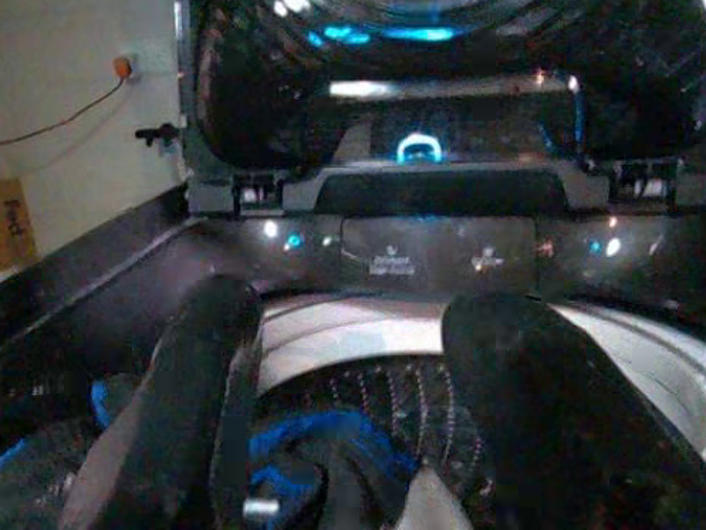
Q: how far is it point (30, 293) to point (603, 17)
Options: 11.9 in | 17.4 in
A: 17.4 in
Q: Which one is closer to the lens, point (603, 17) or point (533, 267), in this image?
Options: point (603, 17) | point (533, 267)
A: point (603, 17)
Q: Given point (463, 132) and point (460, 380), return the one farther from the camera.
Options: point (463, 132) | point (460, 380)
A: point (463, 132)
Q: From this vantage point, how far off is point (645, 269)?
Options: 18.9 in | 13.2 in
A: 18.9 in
